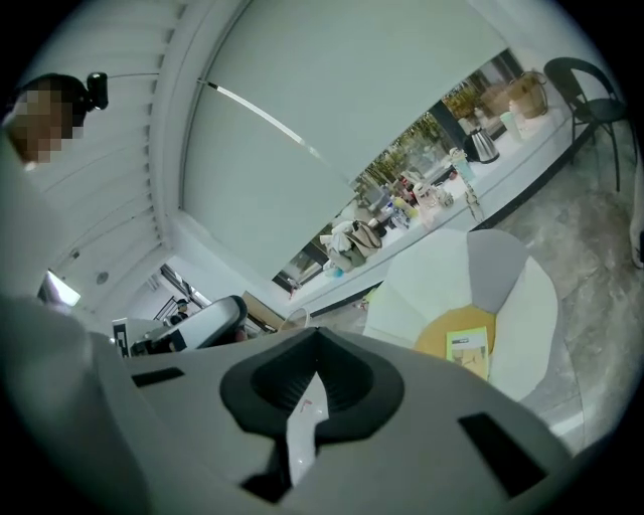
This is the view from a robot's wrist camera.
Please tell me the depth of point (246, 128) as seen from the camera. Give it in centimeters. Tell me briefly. Measured from the camera, point (246, 128) is 97.5 cm away.
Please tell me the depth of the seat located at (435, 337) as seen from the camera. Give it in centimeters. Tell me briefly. Measured from the camera, the seat located at (435, 337) is 53.5 cm away.
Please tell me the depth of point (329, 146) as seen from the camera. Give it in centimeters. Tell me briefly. Measured from the camera, point (329, 146) is 94.6 cm away.
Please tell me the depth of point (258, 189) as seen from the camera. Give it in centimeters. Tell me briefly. Measured from the camera, point (258, 189) is 132.5 cm away.
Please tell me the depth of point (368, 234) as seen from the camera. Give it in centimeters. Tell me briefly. Measured from the camera, point (368, 234) is 109.7 cm away.
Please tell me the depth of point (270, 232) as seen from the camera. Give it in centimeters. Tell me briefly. Measured from the camera, point (270, 232) is 161.7 cm away.
